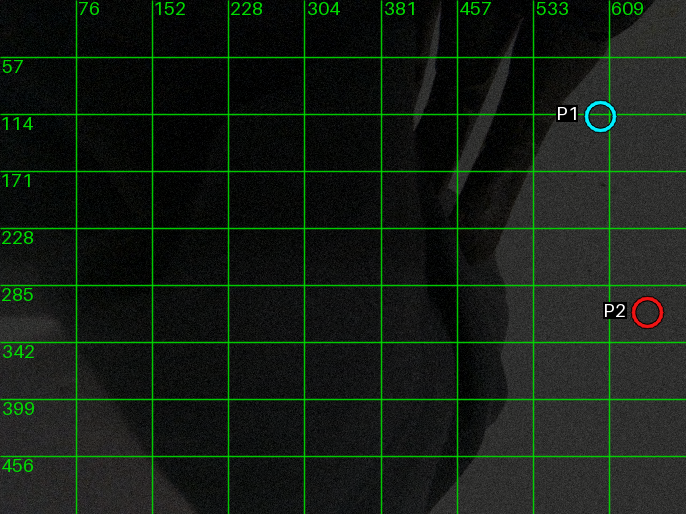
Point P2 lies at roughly 54.9 cm from the camera.
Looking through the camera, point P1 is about 57.5 cm away.
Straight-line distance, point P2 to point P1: 27.1 cm.
